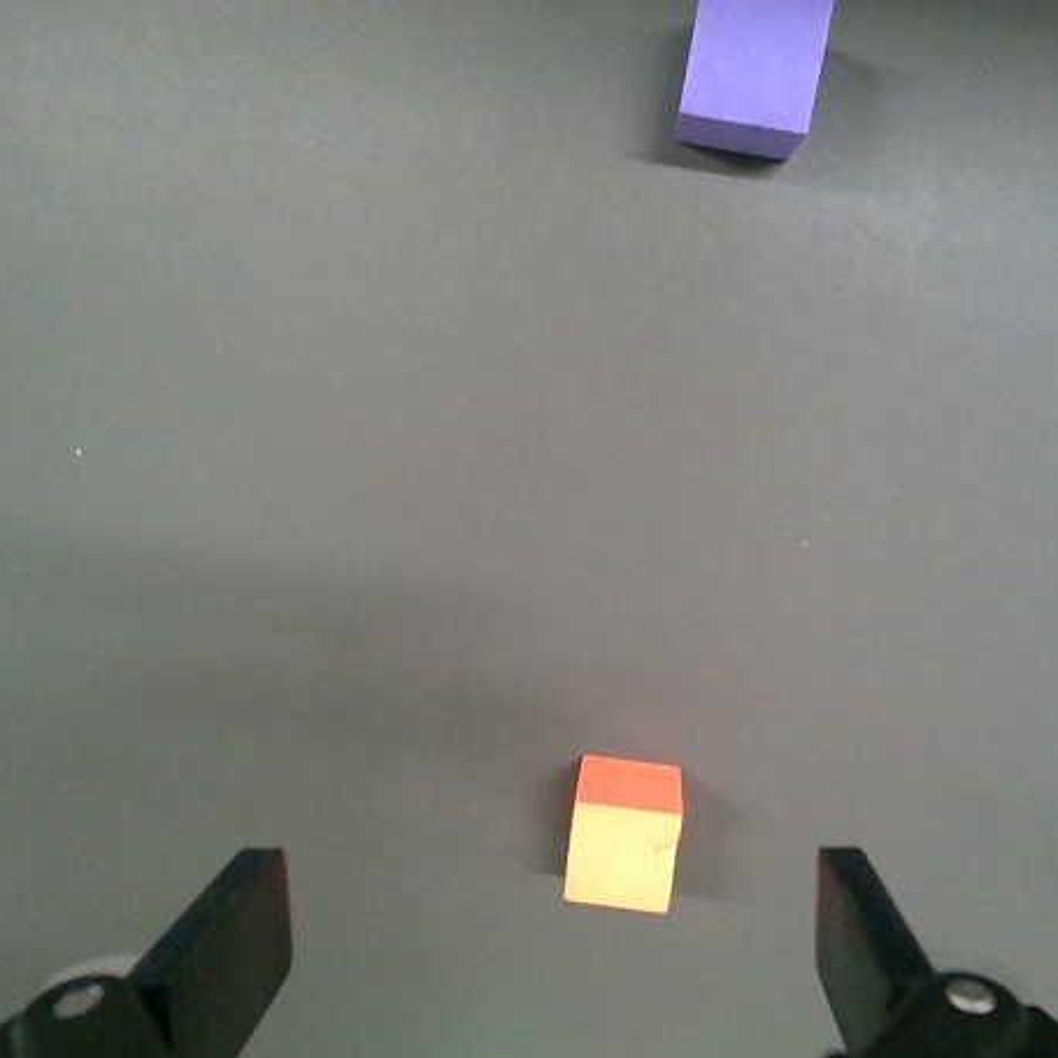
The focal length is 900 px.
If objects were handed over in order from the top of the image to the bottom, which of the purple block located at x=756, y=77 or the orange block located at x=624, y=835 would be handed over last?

the orange block

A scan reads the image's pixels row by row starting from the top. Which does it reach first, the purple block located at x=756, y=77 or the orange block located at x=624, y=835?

the purple block

